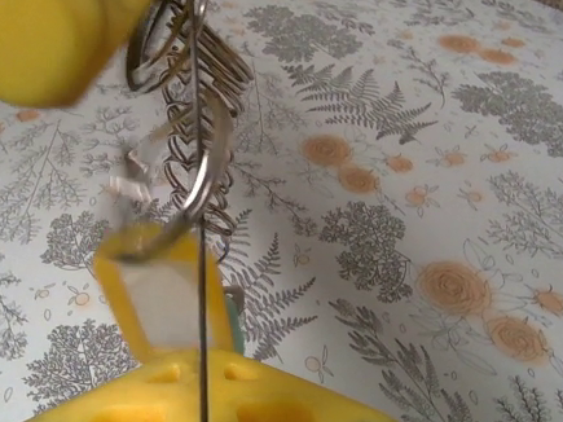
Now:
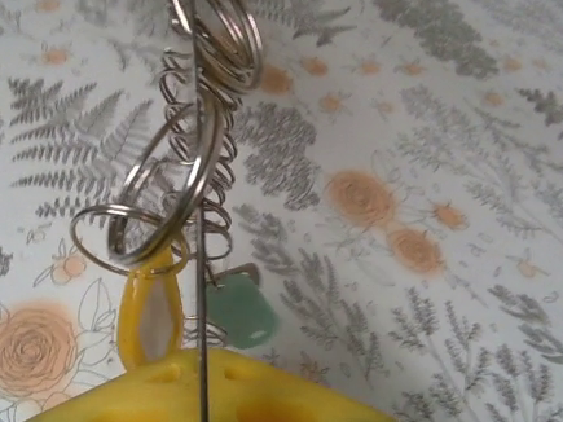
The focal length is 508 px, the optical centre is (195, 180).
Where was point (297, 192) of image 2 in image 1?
[389, 285]
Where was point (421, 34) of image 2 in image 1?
[506, 120]
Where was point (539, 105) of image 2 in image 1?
out of view
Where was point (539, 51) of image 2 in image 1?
out of view
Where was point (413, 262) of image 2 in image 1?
[515, 350]
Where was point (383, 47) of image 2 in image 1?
[467, 137]
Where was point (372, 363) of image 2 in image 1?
out of view
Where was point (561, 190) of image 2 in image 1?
out of view
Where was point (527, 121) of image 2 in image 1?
out of view
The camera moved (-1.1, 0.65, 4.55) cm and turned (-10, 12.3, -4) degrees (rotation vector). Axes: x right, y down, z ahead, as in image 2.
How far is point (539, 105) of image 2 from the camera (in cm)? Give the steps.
Same point in image 1: out of view, so can't triangulate
Depth ≈ 37.8 cm
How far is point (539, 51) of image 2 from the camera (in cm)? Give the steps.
Same point in image 1: out of view, so can't triangulate
Depth ≈ 42.5 cm
